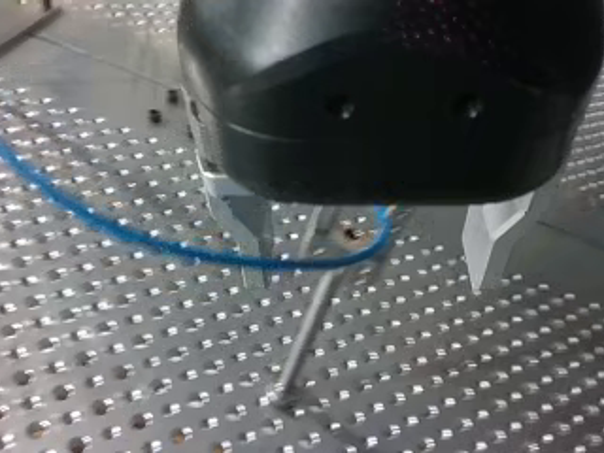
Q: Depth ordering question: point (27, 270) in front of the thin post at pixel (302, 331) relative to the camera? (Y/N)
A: N
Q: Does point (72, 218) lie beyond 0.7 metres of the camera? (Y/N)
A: N
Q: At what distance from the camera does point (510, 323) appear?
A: around 0.371 metres
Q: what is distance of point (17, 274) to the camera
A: around 0.312 metres
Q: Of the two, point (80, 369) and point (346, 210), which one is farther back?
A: point (346, 210)
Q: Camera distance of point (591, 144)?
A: around 0.558 metres
